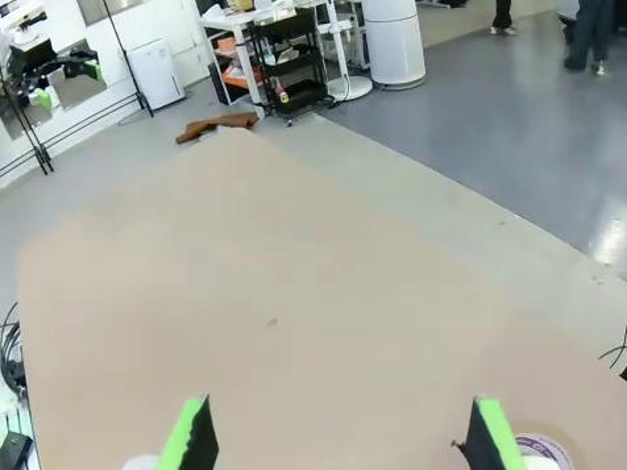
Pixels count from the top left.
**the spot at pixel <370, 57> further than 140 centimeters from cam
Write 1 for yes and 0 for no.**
1

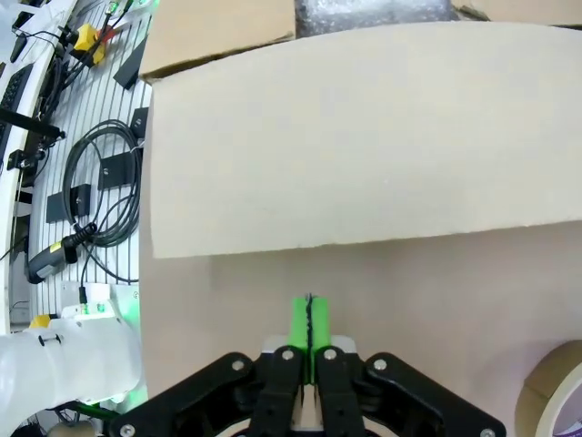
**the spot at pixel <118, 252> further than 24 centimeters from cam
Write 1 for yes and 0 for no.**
1

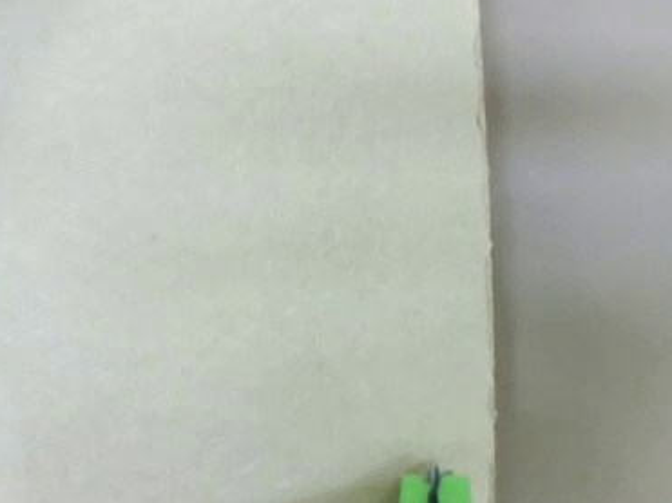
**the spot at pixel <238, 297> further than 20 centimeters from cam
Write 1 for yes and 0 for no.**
0

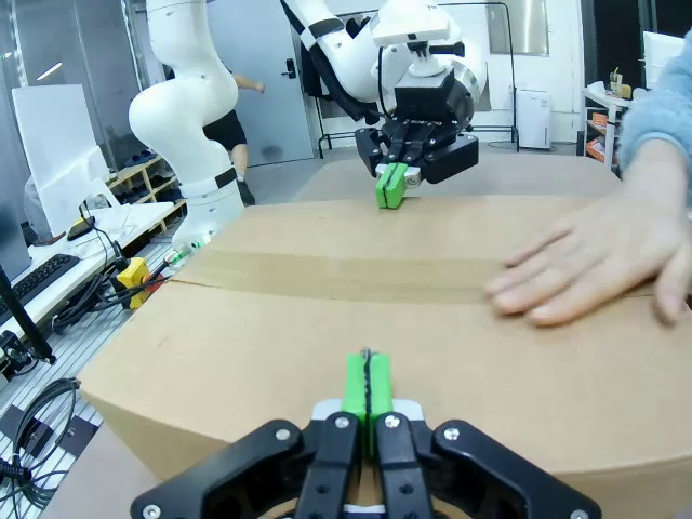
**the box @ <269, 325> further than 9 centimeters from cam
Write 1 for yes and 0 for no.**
1

